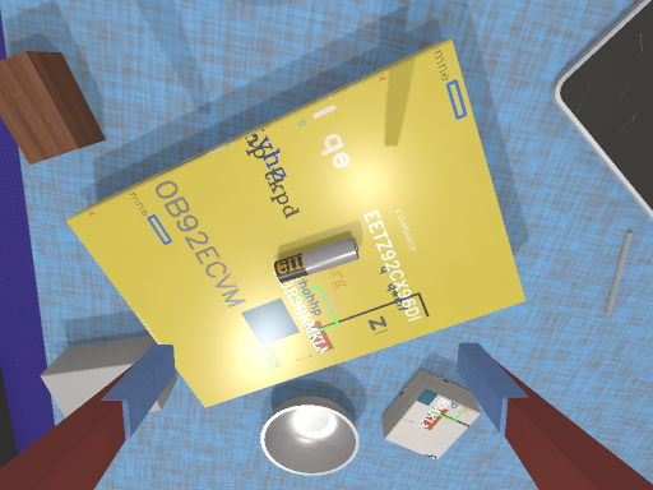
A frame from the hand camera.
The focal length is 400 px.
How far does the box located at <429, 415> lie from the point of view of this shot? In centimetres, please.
31.8
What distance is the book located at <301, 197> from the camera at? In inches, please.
9.3
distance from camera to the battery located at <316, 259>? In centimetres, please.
23.7
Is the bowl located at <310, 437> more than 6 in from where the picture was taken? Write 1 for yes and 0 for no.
1
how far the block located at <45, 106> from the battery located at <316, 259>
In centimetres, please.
17.4
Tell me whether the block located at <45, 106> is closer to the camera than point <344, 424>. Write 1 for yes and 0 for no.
1
